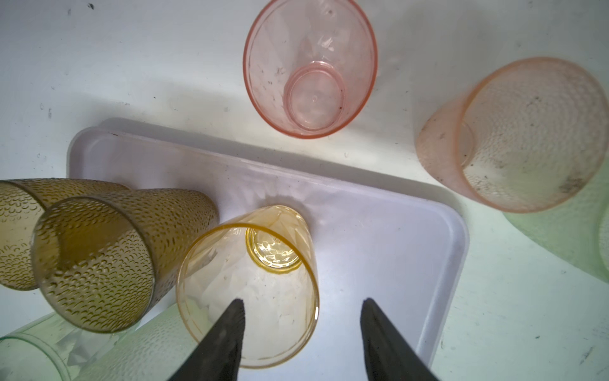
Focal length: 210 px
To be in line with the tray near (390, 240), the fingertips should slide 80 millimetres to the right.
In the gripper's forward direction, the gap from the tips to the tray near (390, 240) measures 96 millimetres.
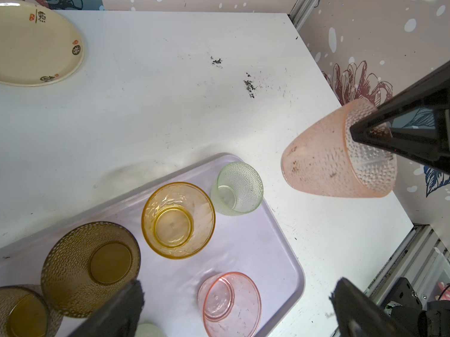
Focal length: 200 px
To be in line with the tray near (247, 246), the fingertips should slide 18 millimetres to the right.
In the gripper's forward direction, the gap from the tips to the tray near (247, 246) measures 196 millimetres.
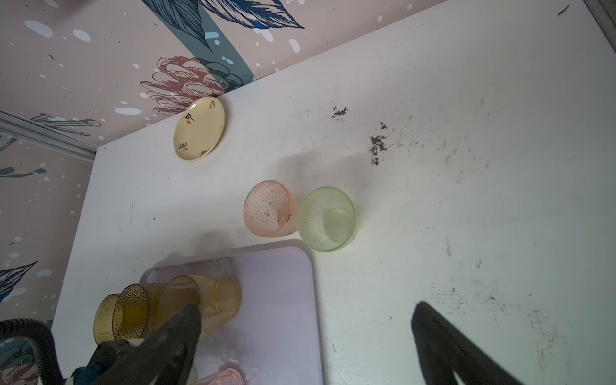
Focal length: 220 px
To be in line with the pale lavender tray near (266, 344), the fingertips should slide 61 millimetres to the left.
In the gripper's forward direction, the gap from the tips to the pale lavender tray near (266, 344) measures 130 millimetres.
